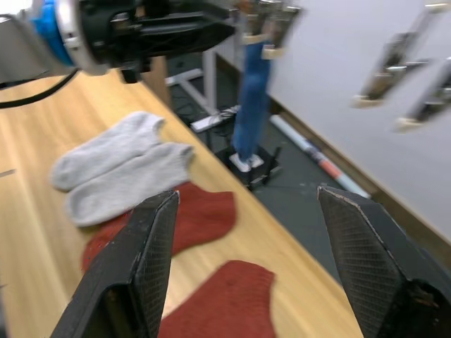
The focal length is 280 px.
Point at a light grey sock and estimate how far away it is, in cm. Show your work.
Pixel: (107, 196)
Edges: (69, 215), (192, 152)
Span in pixels = √((192 − 69)² + (215 − 152)²) = 138 px
True span ≈ 18.7 cm
Distance from the camera = focal length × true span ÷ span in pixels = 280 × 18.7 ÷ 138 = 37.9 cm
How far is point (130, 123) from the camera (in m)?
0.459
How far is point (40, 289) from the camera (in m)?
0.297
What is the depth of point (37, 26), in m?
0.205
